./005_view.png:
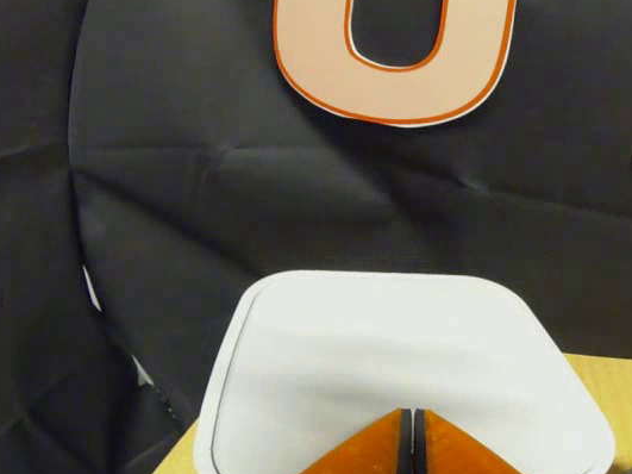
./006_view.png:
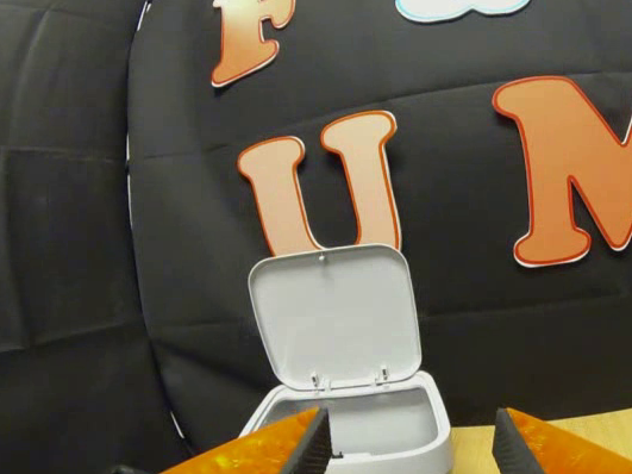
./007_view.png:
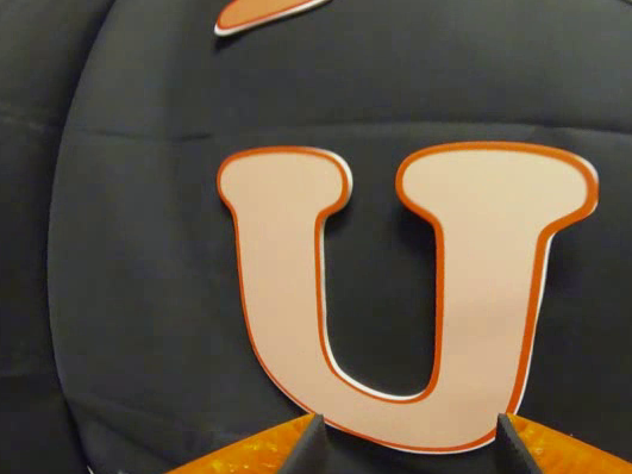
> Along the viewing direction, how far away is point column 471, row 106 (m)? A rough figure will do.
Depth: 0.30 m.
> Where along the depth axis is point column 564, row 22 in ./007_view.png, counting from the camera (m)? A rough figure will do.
I'd estimate 0.25 m.
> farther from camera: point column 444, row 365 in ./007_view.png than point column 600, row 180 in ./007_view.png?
Yes
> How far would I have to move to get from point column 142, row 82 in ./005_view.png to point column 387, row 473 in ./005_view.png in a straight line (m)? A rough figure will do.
Close to 0.61 m.
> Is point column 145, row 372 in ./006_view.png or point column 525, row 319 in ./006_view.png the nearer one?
Looks like point column 525, row 319 in ./006_view.png.
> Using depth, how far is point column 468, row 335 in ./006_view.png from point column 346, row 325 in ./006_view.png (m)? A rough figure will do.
0.26 m
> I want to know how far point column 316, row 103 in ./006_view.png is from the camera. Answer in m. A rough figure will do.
Looks like 0.70 m.
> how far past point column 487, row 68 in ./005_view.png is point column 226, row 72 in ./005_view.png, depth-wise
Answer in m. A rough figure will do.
by 0.14 m
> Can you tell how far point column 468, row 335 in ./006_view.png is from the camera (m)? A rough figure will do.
Maybe 0.61 m.
